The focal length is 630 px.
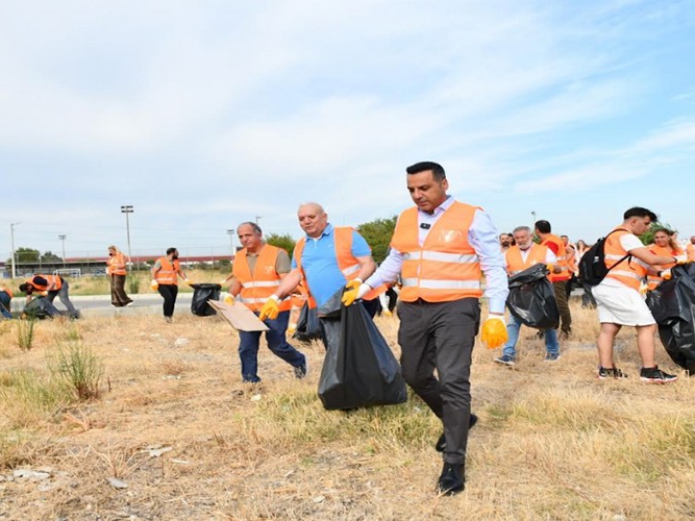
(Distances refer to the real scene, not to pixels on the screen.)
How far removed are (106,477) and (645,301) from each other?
4.90m

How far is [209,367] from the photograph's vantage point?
22.6 ft

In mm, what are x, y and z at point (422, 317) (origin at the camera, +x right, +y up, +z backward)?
(417, -316, -3471)

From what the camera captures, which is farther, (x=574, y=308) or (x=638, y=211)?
(x=574, y=308)

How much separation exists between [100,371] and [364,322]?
2969 mm

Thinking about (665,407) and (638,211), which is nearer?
(665,407)

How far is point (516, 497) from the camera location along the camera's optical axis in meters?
2.91

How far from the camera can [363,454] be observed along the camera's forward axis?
3618 millimetres

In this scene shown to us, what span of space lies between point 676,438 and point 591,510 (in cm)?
100

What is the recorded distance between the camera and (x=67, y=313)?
12597 millimetres

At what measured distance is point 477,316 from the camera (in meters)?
3.45

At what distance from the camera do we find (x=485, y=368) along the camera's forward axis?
21.0 ft

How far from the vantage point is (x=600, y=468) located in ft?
10.6

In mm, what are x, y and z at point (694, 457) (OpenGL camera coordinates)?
(1814, -1033, -3246)

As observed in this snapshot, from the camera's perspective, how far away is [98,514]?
2.96m

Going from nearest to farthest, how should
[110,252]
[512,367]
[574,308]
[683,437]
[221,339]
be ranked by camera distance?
[683,437] → [512,367] → [221,339] → [574,308] → [110,252]

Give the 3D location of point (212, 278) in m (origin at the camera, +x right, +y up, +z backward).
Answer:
(-6.45, -0.87, -29.94)

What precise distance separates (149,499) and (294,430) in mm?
1021

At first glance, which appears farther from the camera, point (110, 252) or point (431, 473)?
point (110, 252)

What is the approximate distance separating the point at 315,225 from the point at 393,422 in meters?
1.83

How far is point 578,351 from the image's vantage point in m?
7.18

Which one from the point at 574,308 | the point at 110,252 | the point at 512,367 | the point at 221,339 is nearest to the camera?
the point at 512,367

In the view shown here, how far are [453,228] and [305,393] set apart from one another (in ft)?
6.71
